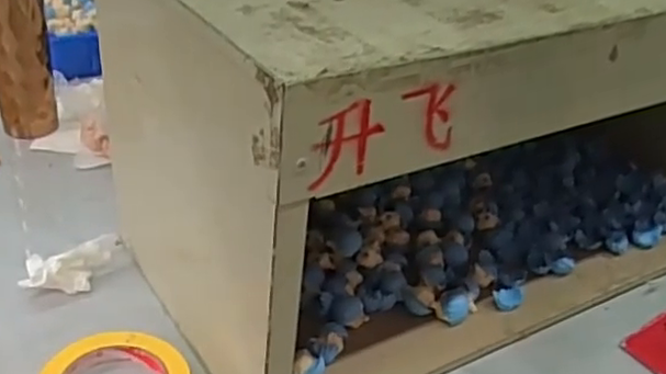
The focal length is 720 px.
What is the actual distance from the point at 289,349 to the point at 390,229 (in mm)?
261

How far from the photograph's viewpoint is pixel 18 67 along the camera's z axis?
2.523 feet

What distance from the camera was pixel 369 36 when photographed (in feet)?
1.331

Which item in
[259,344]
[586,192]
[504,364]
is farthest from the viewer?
[586,192]

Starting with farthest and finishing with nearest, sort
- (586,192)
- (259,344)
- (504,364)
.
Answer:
(586,192) → (504,364) → (259,344)

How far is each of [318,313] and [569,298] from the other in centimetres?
22.6

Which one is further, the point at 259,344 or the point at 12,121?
the point at 12,121

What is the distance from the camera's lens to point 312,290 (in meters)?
0.606

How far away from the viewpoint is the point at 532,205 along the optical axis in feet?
2.453

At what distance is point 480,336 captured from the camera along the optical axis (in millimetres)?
599

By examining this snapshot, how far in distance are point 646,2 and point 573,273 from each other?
268 mm

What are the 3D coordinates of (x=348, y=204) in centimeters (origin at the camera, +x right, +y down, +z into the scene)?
(1.4, 1.9, 72.1)

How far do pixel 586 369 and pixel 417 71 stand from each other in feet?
1.067

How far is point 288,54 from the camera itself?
1.233 feet

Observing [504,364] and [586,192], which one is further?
[586,192]

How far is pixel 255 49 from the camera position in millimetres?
377

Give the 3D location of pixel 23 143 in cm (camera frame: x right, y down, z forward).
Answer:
(-35.7, -4.9, 83.0)

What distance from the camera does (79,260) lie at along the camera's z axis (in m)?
0.615

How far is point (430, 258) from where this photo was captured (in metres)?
0.657

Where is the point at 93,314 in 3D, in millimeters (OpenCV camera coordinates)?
(-202, 108, 596)

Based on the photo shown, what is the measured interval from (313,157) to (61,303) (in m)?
0.334

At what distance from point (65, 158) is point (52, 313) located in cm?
25.9
